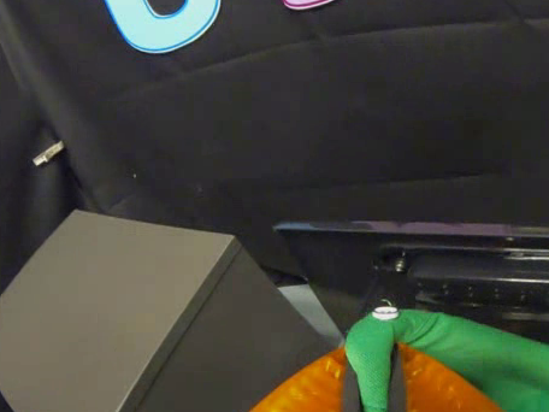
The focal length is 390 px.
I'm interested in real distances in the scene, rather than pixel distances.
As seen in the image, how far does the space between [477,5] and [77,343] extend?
691 millimetres

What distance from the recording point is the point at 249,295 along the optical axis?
14.44 inches

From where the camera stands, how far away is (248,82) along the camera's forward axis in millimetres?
748

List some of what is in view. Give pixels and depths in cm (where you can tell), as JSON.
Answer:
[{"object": "dark box", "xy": [127, 336], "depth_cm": 30.0}, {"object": "green garment", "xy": [513, 369]}]

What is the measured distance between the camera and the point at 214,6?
64.6 cm

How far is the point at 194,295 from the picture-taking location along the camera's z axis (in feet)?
1.033

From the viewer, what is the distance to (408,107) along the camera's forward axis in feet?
2.104

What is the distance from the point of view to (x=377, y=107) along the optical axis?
0.669 m

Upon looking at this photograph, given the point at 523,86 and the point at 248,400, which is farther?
the point at 523,86

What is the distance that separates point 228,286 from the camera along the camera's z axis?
34.6cm

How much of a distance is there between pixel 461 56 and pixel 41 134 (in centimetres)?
120.4

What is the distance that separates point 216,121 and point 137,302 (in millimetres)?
614

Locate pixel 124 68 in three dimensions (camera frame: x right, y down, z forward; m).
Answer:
(-0.376, -0.358, 0.845)

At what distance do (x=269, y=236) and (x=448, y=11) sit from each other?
811 millimetres

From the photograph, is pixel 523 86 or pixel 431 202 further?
pixel 431 202

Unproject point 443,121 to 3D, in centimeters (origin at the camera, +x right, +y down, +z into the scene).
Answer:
(29.1, -17.1, 62.9)

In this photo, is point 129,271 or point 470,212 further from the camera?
point 470,212

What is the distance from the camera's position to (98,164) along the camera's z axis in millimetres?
1182
